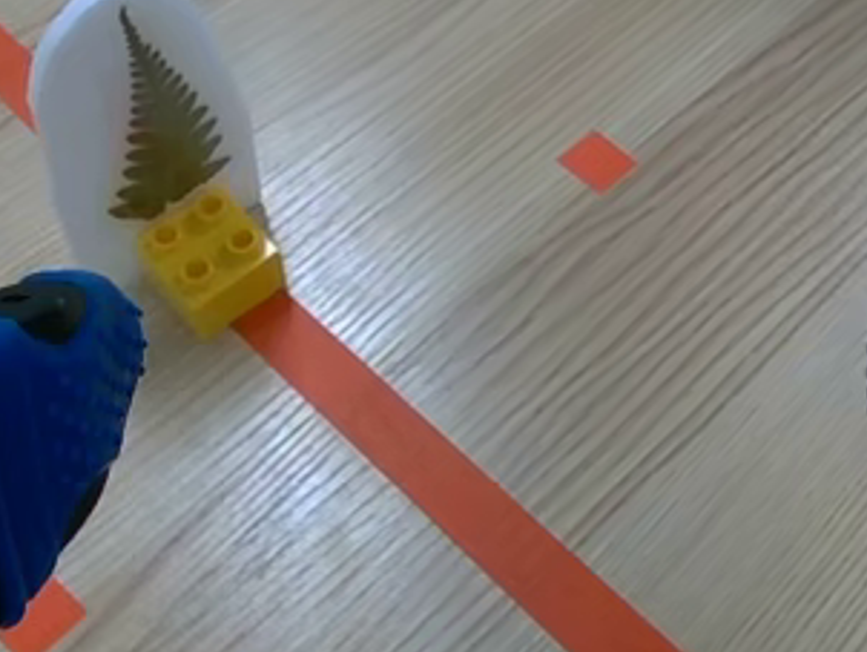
**Is the yellow brick near (213,259) over 5 cm wide? True or false?**
false

**In the photo, compared with the yellow brick near (213,259), is the fern card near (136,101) down or up?**
up

